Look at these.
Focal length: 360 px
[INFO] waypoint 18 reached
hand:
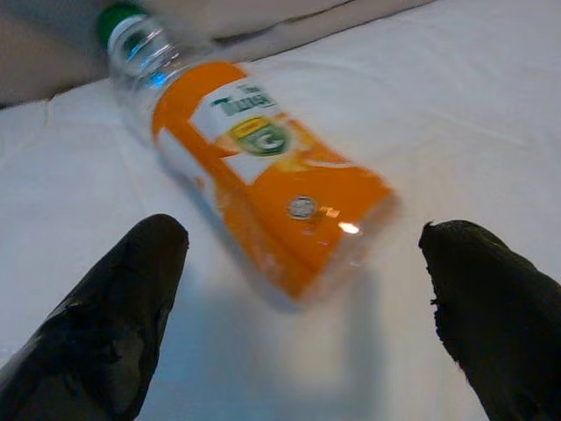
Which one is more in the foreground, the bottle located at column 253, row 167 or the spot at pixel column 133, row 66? The bottle located at column 253, row 167.
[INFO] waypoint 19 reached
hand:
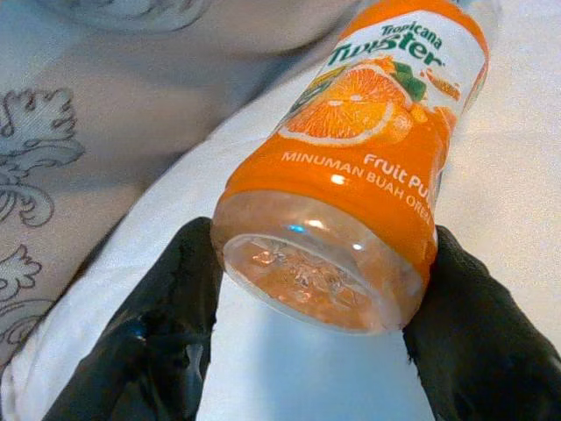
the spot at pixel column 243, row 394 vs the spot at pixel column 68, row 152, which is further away The spot at pixel column 68, row 152.
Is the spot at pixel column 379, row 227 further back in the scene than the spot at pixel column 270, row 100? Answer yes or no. No.
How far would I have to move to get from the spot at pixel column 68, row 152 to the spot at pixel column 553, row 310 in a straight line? 9.7 inches.
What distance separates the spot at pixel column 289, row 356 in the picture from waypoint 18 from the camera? 5.5 inches.
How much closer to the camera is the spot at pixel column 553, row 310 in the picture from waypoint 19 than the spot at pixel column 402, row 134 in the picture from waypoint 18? 3.4 inches.
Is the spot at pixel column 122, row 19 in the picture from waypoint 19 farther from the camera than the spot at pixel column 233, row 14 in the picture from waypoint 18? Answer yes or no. No.
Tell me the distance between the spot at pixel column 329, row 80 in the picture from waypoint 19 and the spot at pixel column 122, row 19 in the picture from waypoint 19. 5.3 inches.
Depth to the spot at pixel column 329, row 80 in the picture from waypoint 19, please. 4.3 inches.
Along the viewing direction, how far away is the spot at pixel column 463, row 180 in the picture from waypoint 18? 7.8 inches.
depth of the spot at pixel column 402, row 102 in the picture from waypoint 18 8.8 inches.
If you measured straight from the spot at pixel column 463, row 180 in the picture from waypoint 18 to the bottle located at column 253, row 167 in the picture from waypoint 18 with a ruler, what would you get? 5.0 inches.
